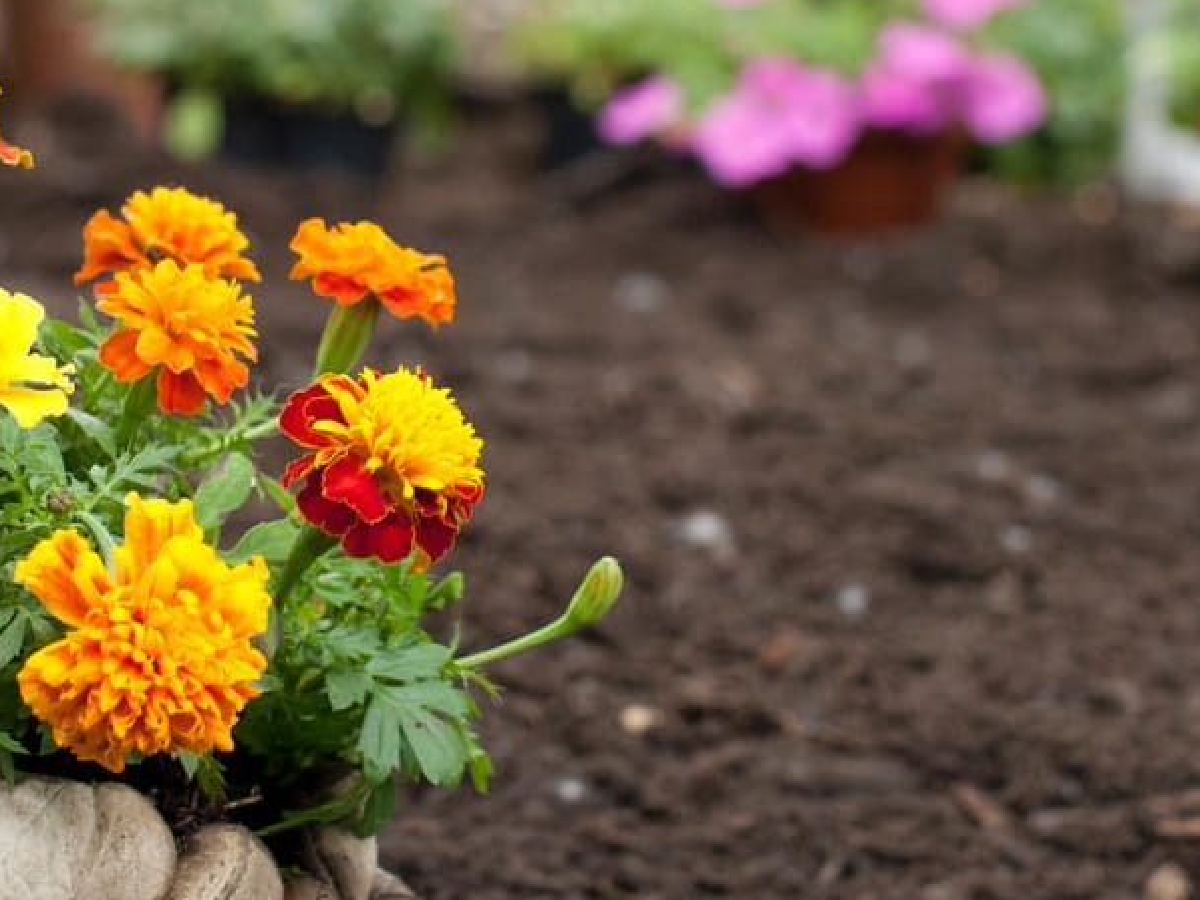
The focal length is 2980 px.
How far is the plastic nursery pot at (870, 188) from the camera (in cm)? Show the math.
Opposite edges: (753, 188), (952, 186)
Physical size ≈ 24.8 cm
Size in pixels = √((952 - 753)² + (188 - 186)²) = 199 px
Depth = focal length × physical size / size in pixels = 2980 × 24.8 / 199 = 371.4 cm
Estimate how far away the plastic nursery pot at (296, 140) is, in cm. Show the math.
Opposite edges: (219, 124), (394, 151)
Physical size ≈ 22.7 cm
Size in pixels = √((394 - 219)² + (151 - 124)²) = 177 px
Depth = focal length × physical size / size in pixels = 2980 × 22.7 / 177 = 382.2 cm
